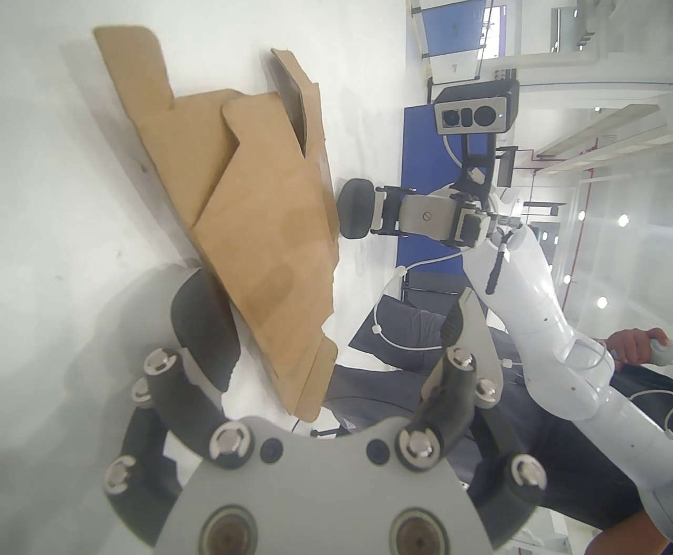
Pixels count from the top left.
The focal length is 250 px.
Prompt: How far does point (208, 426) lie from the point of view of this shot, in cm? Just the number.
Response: 6.2

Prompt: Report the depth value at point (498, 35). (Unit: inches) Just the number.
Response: 156.7

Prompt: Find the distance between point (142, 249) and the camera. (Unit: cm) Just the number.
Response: 9.1

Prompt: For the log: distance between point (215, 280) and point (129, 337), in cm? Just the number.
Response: 3.8

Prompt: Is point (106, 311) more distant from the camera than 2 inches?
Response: yes

